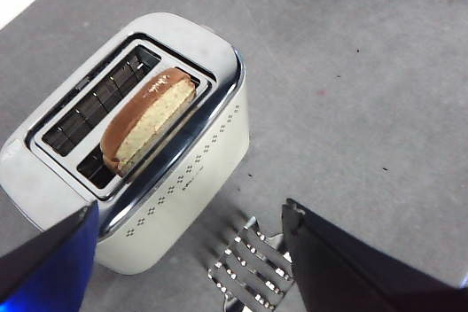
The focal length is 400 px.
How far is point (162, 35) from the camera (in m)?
0.428
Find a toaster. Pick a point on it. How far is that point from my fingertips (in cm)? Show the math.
Where the fingertips would meet: pixel (190, 213), depth ~ 13.3 cm
Toaster: pixel (53, 174), depth ~ 36.8 cm
Ahead = object depth - fingertip depth = 36.8 - 13.3 = 23.5 cm
Right of the fingertips ~ -12.5 cm
Down from the fingertips ~ 1.1 cm
Distance = sqrt(ahead**2 + right**2 + down**2) = sqrt(23.5**2 + (-12.5)**2 + 1.1**2) = 26.6 cm
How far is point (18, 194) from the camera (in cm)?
36.6
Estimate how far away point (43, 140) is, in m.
0.392
